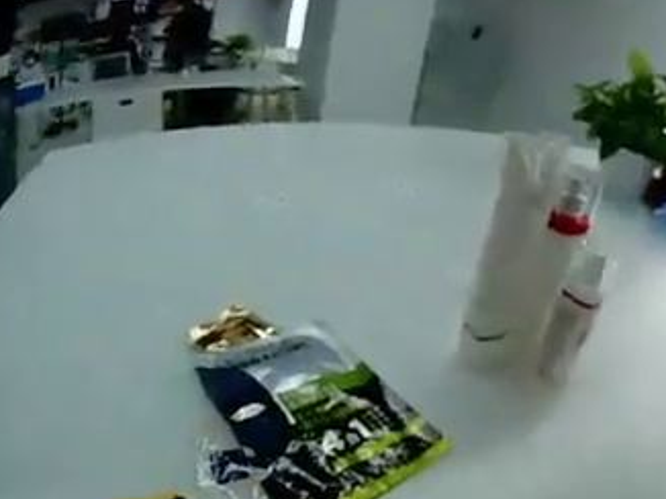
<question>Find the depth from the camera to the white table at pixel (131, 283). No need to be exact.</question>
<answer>Somewhere near 40 centimetres.</answer>
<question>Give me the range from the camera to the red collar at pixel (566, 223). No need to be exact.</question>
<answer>I'd say 28 centimetres.</answer>
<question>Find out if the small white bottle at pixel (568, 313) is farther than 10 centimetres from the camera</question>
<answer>yes</answer>
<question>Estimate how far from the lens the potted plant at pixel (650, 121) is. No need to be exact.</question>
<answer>Somewhere near 76 centimetres.</answer>
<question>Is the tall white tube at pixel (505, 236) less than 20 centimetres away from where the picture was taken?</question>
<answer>no</answer>
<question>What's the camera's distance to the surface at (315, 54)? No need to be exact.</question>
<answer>Maybe 272 centimetres.</answer>
